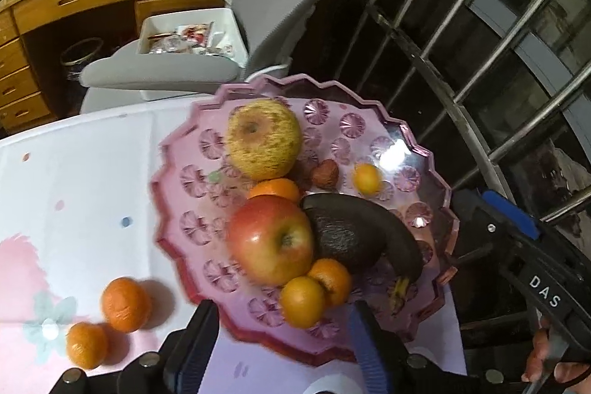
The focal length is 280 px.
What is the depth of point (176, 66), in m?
0.314
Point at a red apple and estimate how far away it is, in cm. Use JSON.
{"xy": [270, 237], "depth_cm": 18.9}
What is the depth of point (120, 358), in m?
0.202
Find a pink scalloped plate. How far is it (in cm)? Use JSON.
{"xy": [197, 190], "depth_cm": 22.7}
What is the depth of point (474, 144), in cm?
33.8
